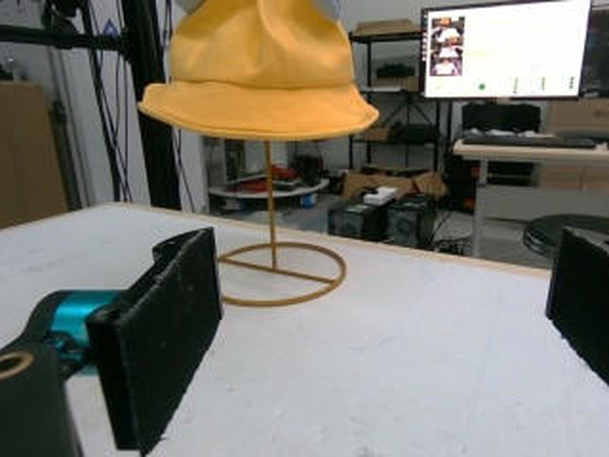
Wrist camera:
Prompt: Tell me if the hat at (x=261, y=77) is farther away than the spot at (x=404, y=147). Reply YES or NO.
Response: NO

Prompt: Find the distance between the hat at (x=261, y=77) and the spot at (x=157, y=231). Reply in plain English.
Response: Estimated: 363 mm.

Prompt: Where along the depth axis is the spot at (x=324, y=261), counting from the camera? Reply in plain English.
Response: Looks like 480 mm.

Prompt: Estimate the camera's range to the spot at (x=341, y=221). Reply in plain English.
Response: The depth is 1723 mm.

Prompt: distance from camera to the spot at (x=105, y=198)? Reply in plain English.
Response: I'd say 1999 mm.

Prompt: Estimate how far from the lens the spot at (x=153, y=75) is. Reply in plain English.
Response: The spot at (x=153, y=75) sits about 1433 mm away.

